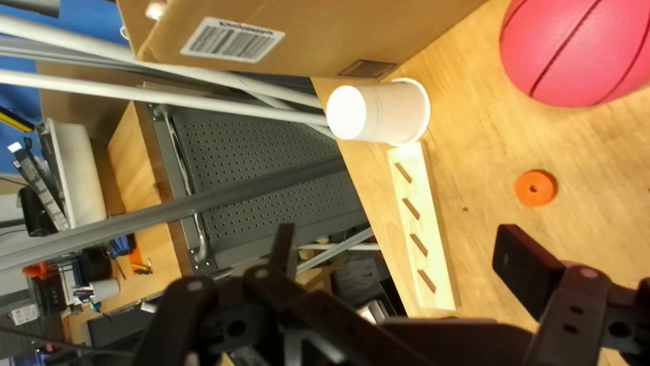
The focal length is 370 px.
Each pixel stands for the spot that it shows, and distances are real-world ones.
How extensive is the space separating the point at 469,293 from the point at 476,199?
0.117 m

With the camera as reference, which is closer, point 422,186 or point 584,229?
point 584,229

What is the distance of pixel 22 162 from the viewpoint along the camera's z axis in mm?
1051

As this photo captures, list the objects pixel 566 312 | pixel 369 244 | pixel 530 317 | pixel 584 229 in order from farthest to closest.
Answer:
pixel 369 244 > pixel 530 317 > pixel 584 229 > pixel 566 312

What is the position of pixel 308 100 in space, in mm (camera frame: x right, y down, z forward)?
(-49, -229, 1007)

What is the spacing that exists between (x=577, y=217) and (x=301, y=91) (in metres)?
0.788

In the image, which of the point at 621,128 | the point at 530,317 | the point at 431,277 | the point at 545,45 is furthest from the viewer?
the point at 431,277

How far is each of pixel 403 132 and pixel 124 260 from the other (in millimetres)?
1154

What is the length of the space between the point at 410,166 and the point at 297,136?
2.856 ft

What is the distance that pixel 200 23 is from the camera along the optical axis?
0.266m

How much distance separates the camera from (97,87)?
29.19 inches

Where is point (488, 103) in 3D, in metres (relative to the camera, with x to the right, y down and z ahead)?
(0.176, -0.089, 0.407)

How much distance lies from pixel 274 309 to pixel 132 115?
1072 millimetres

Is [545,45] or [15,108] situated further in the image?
[15,108]

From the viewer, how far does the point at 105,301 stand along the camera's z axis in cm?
147.9

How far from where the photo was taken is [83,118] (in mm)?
1154

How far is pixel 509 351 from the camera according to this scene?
0.281ft

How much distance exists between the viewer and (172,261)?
37.53 inches

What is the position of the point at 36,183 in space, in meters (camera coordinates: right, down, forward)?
(-0.816, -0.006, 1.048)

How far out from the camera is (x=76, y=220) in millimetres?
996

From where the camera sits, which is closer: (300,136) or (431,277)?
(431,277)

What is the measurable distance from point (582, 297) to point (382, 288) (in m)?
1.028

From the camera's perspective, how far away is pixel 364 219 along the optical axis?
141.5 centimetres
